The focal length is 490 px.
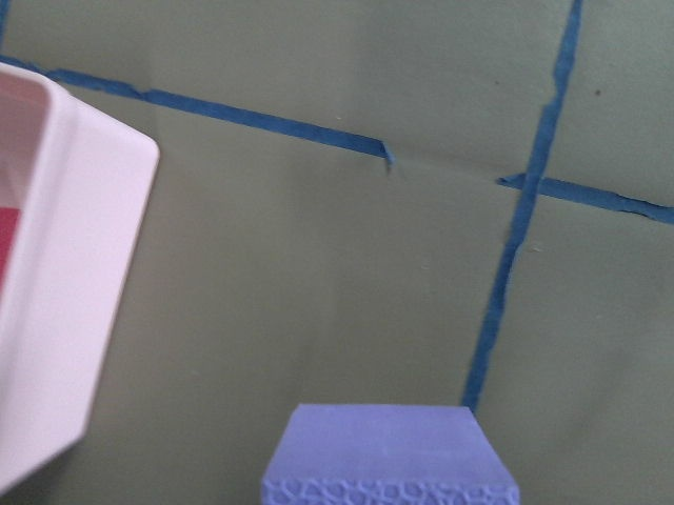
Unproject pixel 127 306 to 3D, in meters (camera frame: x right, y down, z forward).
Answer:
(-0.147, 0.039, 0.340)

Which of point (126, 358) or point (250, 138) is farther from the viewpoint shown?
point (126, 358)

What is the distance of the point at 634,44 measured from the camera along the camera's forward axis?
270 mm

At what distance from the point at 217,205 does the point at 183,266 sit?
0.157 ft

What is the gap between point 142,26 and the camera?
1.103ft

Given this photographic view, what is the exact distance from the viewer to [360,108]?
0.304 m

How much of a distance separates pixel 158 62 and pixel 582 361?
0.330 m

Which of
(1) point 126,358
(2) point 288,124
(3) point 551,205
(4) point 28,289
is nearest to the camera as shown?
(4) point 28,289

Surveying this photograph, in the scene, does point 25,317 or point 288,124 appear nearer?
point 25,317

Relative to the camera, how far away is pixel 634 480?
272 millimetres

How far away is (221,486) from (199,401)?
58mm

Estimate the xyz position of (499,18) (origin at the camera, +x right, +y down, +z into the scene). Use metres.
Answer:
(0.095, -0.137, 0.285)

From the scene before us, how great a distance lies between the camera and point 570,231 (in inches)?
10.94

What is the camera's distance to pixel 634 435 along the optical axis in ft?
0.891

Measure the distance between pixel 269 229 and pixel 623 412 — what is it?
23.5cm

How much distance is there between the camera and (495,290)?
11.29 inches

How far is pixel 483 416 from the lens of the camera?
0.289 meters

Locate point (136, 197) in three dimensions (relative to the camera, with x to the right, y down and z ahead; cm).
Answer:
(-13.4, -3.6, 32.3)

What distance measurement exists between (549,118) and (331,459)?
24.5 centimetres

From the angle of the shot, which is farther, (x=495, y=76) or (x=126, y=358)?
(x=126, y=358)

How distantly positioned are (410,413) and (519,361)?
0.176 m

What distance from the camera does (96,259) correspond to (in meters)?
0.302

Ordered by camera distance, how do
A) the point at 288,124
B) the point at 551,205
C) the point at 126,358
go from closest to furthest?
the point at 551,205, the point at 288,124, the point at 126,358
